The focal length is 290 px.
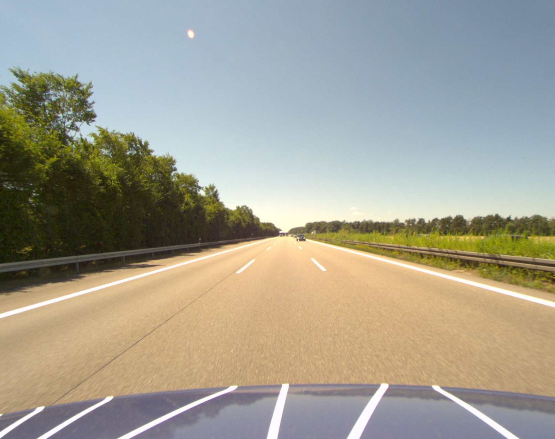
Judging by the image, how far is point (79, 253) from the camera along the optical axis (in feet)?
56.2

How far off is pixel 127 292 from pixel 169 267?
22.4 ft

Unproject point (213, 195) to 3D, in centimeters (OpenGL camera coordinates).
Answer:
(-1189, 431, -5594)

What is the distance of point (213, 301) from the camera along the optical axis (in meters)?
7.30

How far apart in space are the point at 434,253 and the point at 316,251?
12.9 meters

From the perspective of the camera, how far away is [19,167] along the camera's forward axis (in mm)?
12850

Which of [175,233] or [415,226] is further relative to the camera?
[415,226]

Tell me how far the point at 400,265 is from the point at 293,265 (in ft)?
17.0

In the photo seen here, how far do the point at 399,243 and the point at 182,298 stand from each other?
48.3ft

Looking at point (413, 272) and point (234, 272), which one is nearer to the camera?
point (413, 272)

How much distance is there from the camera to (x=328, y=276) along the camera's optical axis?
10.8m

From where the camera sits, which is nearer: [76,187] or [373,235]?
[76,187]

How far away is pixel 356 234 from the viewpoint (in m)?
32.8

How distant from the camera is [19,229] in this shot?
1313cm

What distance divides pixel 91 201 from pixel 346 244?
23105 millimetres

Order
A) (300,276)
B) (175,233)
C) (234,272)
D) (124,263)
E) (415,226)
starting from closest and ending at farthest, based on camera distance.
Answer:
(300,276)
(234,272)
(124,263)
(175,233)
(415,226)

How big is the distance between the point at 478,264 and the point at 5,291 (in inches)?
629

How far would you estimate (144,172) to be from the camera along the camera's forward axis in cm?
2584

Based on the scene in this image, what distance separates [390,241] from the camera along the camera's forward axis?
19887mm

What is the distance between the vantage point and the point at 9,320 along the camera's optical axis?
253 inches

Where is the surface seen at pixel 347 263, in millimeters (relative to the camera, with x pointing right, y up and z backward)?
(3704, -2318, -15232)

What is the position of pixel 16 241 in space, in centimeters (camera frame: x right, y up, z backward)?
(-1136, -100, -1313)

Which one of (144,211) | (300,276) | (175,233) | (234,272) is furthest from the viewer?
(175,233)
